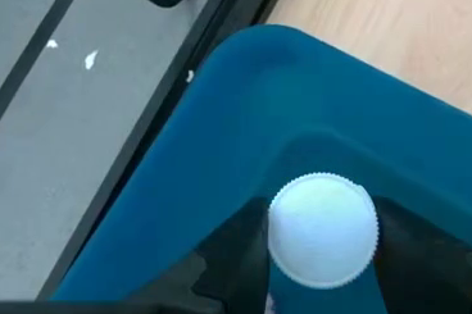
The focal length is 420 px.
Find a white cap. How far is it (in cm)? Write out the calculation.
Position in the image: (322, 206)
Opposite edges: (323, 173), (323, 287)
Size in pixels = 287 - 173 = 114 px
True size ≈ 2.5 cm
Depth = focal length × true size / size in pixels = 420 × 2.5 / 114 = 9.2 cm
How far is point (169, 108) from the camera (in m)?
0.169
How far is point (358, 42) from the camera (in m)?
0.175
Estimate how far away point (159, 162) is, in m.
0.110
